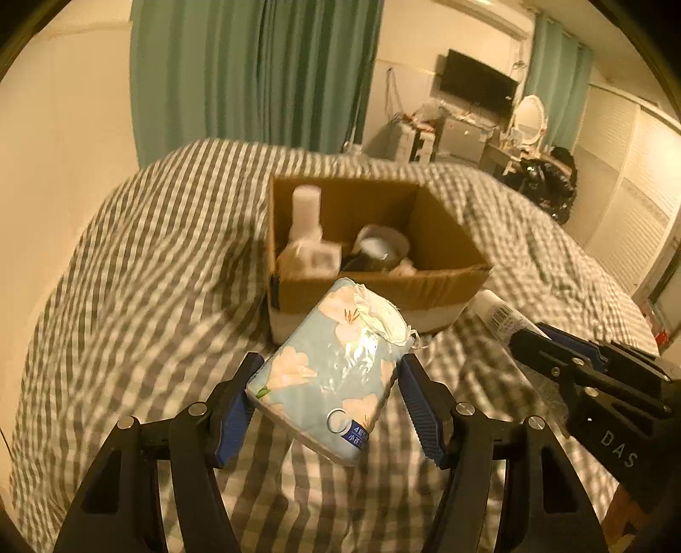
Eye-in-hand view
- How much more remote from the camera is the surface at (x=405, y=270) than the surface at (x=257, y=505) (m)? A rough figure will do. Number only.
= 0.20
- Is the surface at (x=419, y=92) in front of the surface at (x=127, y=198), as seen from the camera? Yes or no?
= No.
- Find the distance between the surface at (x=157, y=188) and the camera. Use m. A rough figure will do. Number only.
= 0.32
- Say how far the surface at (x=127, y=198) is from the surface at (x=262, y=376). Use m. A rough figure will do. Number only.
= 0.44
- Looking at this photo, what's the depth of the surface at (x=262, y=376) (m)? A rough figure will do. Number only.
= 0.09
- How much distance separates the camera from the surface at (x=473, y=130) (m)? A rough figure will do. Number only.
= 1.52
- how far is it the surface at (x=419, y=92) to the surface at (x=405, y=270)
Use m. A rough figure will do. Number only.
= 2.22
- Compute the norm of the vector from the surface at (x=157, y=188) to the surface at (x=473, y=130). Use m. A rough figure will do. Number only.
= 2.13
